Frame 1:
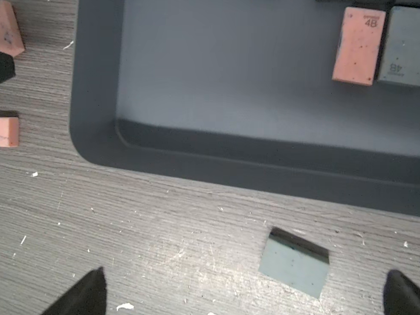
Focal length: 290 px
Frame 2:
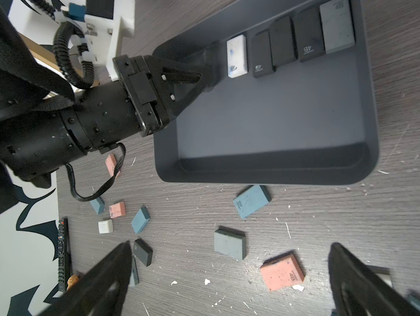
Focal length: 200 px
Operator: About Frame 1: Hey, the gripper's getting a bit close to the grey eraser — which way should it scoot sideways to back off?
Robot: left
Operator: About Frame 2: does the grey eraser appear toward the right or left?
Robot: right
